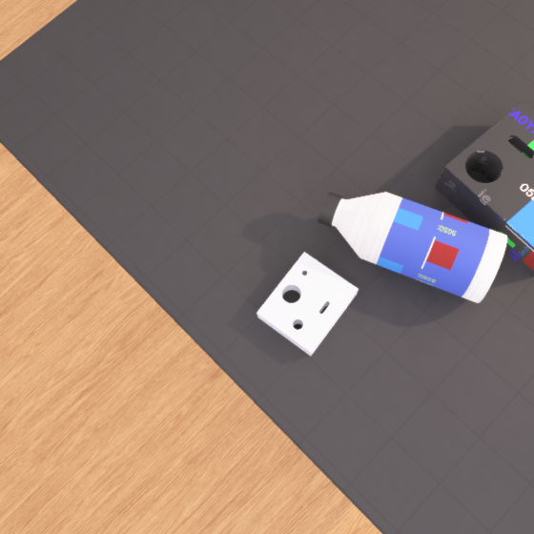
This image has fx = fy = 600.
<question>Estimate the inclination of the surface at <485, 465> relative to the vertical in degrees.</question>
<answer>about 90°</answer>
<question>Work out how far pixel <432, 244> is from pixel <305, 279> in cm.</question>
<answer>about 11.6 centimeters</answer>
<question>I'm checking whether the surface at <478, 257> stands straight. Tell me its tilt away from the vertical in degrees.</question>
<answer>about 75°</answer>
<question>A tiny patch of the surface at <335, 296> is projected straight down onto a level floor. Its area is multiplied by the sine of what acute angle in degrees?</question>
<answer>about 90°</answer>
